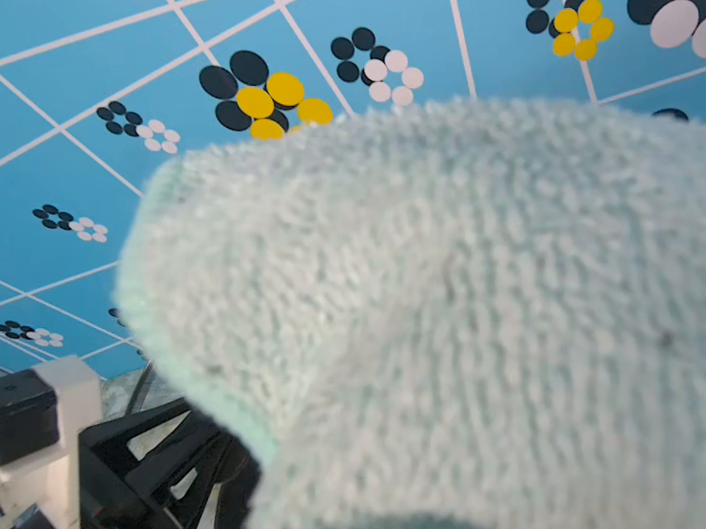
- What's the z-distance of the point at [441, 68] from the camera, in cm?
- Its depth is about 46.3cm.
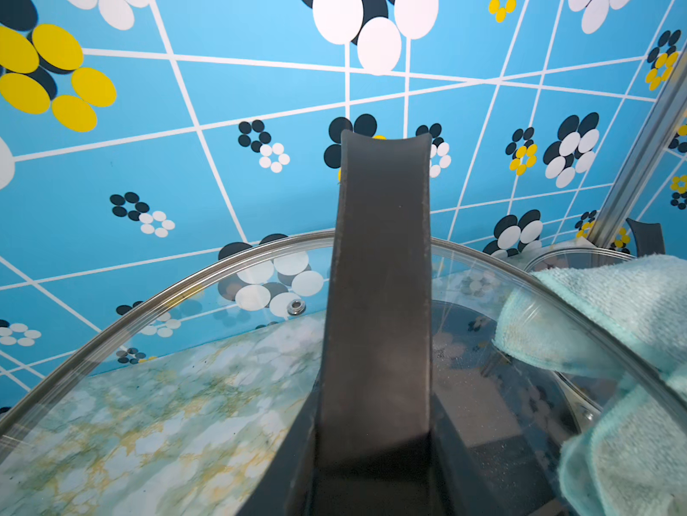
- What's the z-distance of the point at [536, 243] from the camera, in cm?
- Its depth is about 63.3cm.
